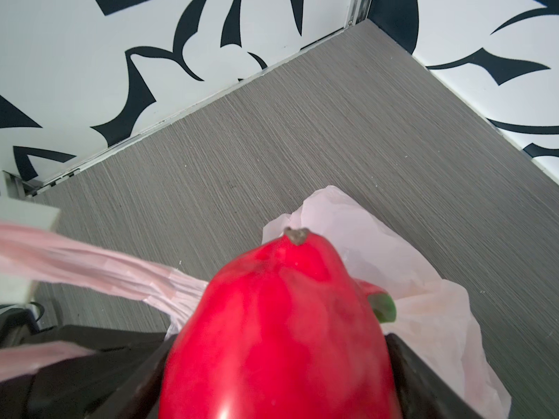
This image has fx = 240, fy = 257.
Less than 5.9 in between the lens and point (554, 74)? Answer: nope
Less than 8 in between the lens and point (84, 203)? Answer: nope
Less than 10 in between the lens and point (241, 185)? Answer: nope
